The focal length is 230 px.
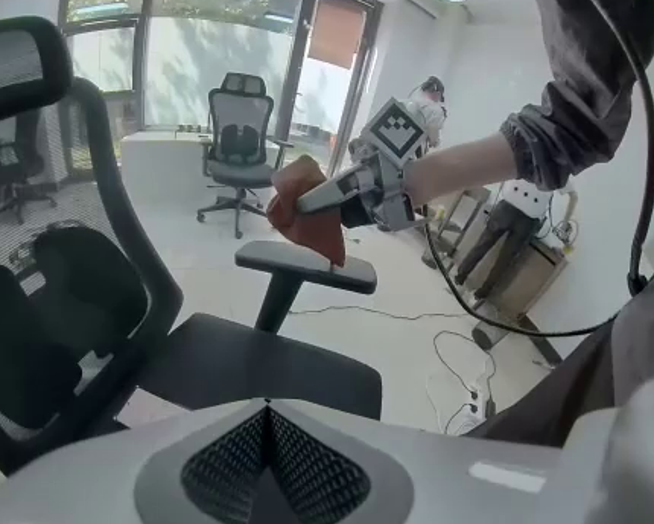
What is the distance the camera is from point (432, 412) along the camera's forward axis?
3.074 feet

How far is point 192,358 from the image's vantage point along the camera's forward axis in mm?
359

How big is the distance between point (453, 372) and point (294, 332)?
0.942m

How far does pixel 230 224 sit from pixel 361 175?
1.651m

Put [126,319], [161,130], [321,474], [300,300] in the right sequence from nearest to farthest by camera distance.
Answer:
1. [321,474]
2. [126,319]
3. [300,300]
4. [161,130]

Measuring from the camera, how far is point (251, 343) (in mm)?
418

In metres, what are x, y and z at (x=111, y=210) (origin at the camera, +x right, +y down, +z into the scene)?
(-0.371, -0.106, 0.291)

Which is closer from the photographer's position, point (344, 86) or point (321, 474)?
point (321, 474)

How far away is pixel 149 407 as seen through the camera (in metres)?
0.258

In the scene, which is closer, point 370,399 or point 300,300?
point 370,399

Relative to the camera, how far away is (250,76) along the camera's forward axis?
1505mm

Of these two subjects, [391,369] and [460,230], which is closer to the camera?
[391,369]

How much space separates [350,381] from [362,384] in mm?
25

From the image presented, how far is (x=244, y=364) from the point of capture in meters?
0.379

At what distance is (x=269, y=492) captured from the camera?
22.2 cm

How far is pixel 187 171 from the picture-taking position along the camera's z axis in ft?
5.625

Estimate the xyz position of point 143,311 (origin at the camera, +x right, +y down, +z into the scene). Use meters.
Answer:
(-0.354, 0.092, 0.345)

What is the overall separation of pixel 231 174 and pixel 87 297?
1.406 m

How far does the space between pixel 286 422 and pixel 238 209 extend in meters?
1.831

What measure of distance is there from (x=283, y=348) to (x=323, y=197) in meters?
0.295

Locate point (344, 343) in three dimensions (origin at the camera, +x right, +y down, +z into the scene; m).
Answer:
(0.098, 0.403, 1.116)

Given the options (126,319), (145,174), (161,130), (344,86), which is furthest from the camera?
(344,86)

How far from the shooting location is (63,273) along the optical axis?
0.644 ft
